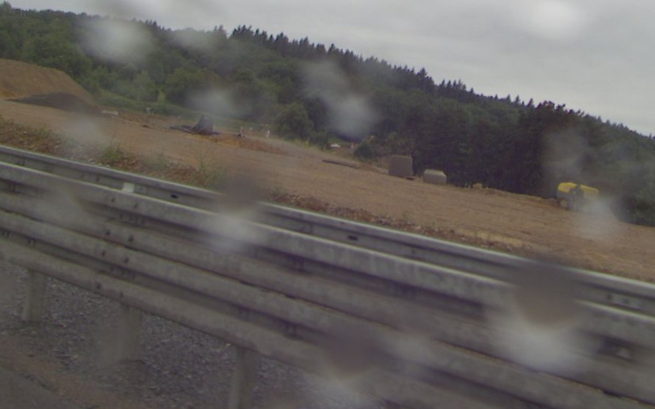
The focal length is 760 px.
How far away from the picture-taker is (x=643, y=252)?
13.5 metres

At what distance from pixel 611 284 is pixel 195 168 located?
932 centimetres

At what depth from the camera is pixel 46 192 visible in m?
5.32

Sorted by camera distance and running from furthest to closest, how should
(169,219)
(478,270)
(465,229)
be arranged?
(465,229)
(478,270)
(169,219)

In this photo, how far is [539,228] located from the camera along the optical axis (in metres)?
14.8

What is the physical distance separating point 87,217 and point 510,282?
20.5ft

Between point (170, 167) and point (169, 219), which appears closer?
point (169, 219)

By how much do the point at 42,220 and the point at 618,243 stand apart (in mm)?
11773

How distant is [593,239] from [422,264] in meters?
5.35

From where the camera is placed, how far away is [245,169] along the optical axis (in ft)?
58.5

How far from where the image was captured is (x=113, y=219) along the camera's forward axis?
4.81 metres

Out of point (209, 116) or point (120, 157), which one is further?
point (209, 116)

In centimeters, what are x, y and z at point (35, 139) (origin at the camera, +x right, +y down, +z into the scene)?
(-699, -155, 1895)

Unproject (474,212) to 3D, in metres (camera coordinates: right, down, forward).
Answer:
(3.17, 0.14, 16.33)

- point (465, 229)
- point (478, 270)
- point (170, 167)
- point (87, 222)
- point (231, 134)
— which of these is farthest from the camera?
point (231, 134)

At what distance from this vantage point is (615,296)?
30.3 feet

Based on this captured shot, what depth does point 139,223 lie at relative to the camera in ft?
15.5

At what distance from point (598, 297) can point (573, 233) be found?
573 cm

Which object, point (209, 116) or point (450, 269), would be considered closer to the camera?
point (450, 269)

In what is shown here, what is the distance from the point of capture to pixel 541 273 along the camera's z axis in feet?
32.4

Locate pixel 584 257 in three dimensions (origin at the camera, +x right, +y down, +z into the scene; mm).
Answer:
(3897, 767, 11378)

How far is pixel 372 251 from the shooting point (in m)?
11.4

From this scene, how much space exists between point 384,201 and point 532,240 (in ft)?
13.2
